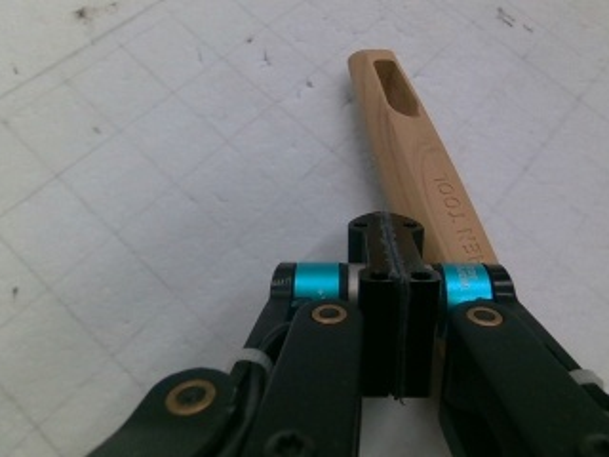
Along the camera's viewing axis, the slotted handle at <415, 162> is 9.4 cm out.
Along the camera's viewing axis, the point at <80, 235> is 11.1 cm out.
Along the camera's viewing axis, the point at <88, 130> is 12.3 cm out.
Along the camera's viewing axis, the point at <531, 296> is 11.1 cm out.
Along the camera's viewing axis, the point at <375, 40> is 14.1 cm out.
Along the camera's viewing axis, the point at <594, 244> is 11.8 cm out.
